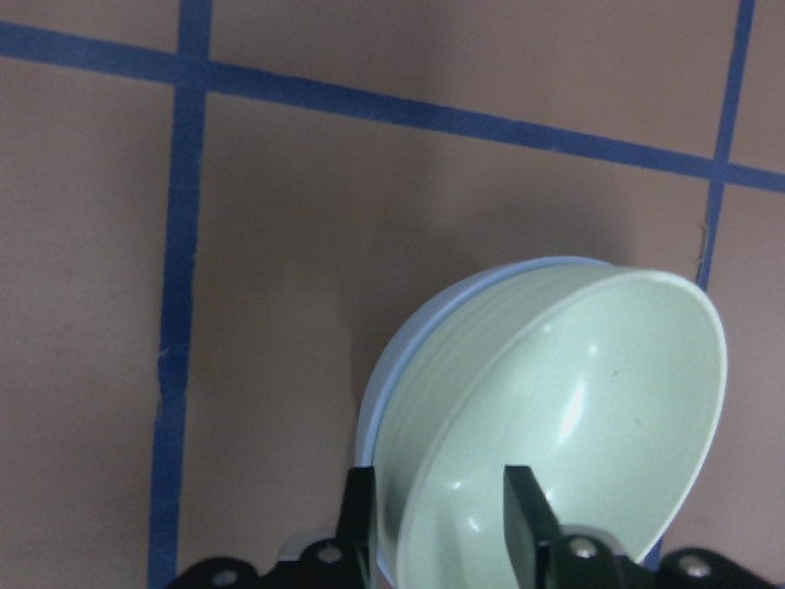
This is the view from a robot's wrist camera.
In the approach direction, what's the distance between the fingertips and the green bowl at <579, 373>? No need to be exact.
Close to 0.08 m.
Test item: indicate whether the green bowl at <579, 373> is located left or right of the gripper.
I'd say right.
